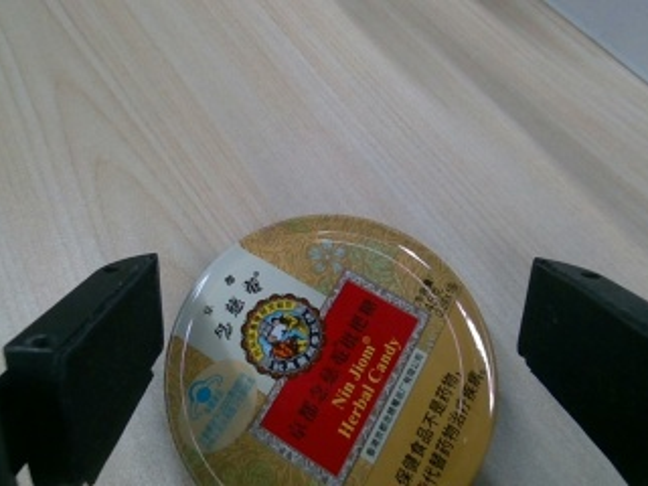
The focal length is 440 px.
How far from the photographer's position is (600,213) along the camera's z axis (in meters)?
0.13

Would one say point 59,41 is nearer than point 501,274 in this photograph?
No

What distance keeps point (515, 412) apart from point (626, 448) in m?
0.04

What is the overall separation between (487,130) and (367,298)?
3.09 inches

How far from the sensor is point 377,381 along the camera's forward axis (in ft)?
0.30

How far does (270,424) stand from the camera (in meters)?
0.09

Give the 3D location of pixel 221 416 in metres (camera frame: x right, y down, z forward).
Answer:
(-0.021, 0.036, 0.089)

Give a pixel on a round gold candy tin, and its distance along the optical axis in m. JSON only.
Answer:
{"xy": [329, 355], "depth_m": 0.094}

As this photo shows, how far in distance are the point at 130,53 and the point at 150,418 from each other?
12.5 centimetres

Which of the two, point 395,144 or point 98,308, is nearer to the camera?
point 98,308

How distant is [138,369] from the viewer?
0.288 feet

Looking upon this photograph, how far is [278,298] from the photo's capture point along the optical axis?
0.10m

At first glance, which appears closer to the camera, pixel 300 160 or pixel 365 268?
pixel 365 268

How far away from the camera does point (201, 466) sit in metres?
0.09

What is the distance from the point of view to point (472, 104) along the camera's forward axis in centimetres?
14.8

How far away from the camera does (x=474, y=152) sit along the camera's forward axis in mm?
141

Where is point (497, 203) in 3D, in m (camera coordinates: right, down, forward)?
(0.051, -0.012, 0.134)

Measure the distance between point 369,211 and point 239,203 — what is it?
0.04 meters
